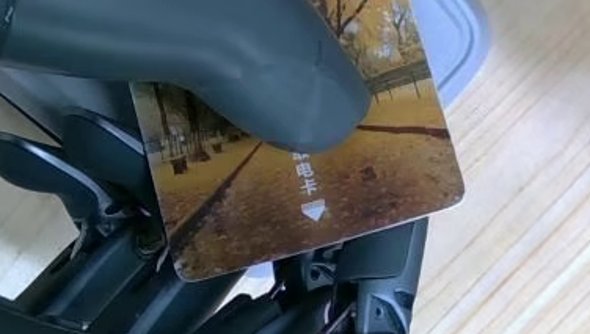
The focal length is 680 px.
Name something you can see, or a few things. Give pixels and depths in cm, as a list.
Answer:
- card (311,196): 12.6 cm

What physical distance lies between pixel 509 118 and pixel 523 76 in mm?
14

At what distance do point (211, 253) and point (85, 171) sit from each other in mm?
39

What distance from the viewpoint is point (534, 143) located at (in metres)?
0.215

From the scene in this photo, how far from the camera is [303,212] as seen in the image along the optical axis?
4.97 inches

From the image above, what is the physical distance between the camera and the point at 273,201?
12.7cm

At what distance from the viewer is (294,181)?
0.127 metres

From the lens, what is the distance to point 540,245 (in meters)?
0.226

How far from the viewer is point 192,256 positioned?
12.6cm

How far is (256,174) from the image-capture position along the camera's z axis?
0.127 m

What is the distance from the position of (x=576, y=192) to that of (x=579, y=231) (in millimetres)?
15

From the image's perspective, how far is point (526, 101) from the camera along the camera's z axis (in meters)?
0.211

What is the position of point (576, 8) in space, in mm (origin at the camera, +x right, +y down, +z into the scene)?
(87, -49, 205)

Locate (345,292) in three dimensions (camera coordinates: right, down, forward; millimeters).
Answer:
(11, 25, 135)
